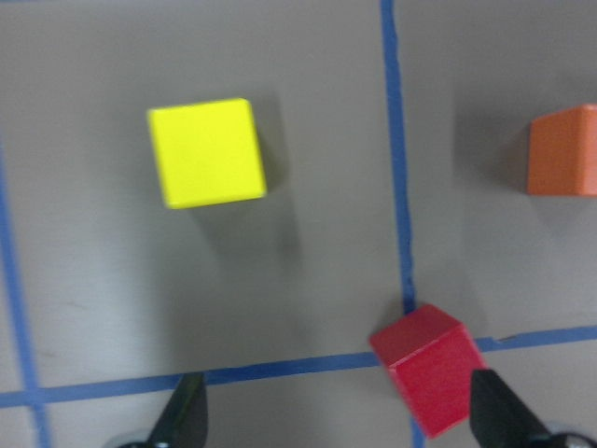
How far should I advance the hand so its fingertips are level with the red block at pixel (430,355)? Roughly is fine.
7 centimeters

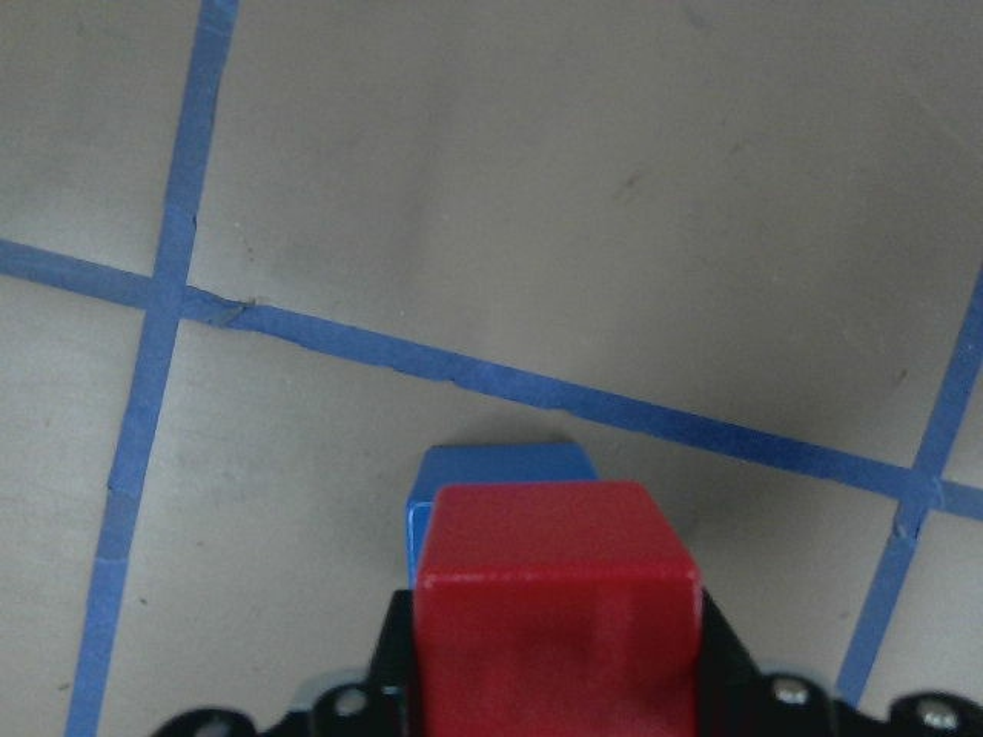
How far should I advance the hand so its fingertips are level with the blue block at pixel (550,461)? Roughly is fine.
4 centimeters

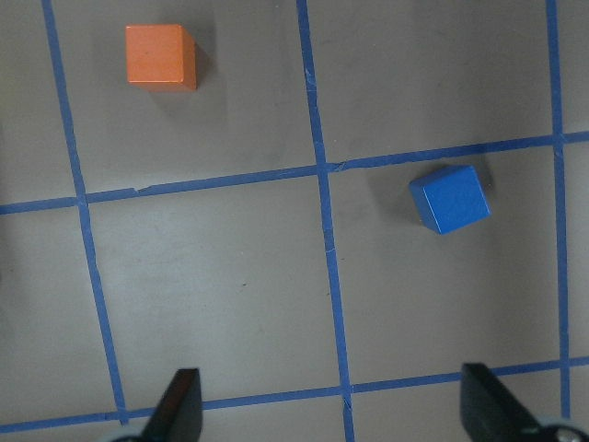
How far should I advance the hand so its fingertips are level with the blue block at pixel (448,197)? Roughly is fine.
23 centimeters

